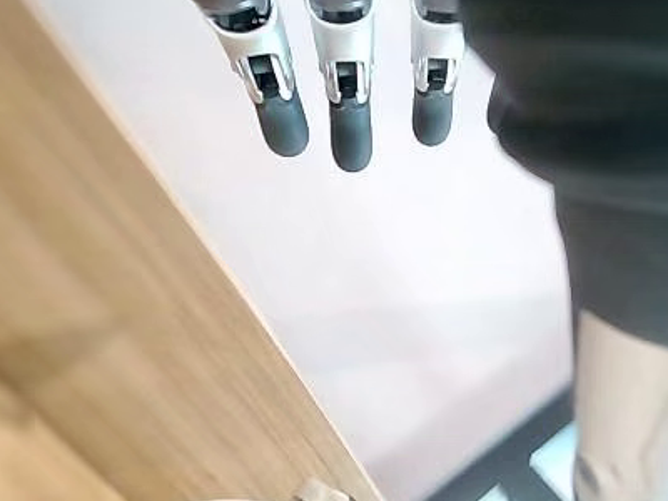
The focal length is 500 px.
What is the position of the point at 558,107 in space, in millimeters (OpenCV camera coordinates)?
(20, -13, 42)

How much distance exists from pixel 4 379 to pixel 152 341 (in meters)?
0.03

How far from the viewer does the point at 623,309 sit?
0.05 meters

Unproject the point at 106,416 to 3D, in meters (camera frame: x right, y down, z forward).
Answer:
(-0.054, 0.040, 0.126)

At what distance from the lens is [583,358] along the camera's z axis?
2.32 inches

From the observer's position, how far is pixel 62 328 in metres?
0.12

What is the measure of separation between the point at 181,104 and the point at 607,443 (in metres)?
0.14

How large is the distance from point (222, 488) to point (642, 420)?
121 millimetres

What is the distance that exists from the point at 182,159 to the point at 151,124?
0.01m

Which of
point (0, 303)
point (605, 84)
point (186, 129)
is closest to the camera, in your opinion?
point (605, 84)

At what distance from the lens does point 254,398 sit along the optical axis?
142 mm

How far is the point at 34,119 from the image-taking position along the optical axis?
102mm

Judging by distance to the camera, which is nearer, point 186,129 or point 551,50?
point 551,50

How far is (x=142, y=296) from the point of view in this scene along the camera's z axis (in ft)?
0.40

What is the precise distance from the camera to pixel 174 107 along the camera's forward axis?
0.519 feet

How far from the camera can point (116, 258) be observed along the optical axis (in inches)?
4.57

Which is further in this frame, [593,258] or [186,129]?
[186,129]

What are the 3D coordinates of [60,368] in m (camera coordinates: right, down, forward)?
(-0.061, 0.026, 0.118)

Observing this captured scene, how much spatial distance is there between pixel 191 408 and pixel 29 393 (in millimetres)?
36

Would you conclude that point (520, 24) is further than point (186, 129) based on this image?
No

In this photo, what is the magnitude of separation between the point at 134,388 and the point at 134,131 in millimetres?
76

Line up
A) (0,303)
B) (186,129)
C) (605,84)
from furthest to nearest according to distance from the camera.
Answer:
(186,129) > (0,303) > (605,84)

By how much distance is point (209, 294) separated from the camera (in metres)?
0.13
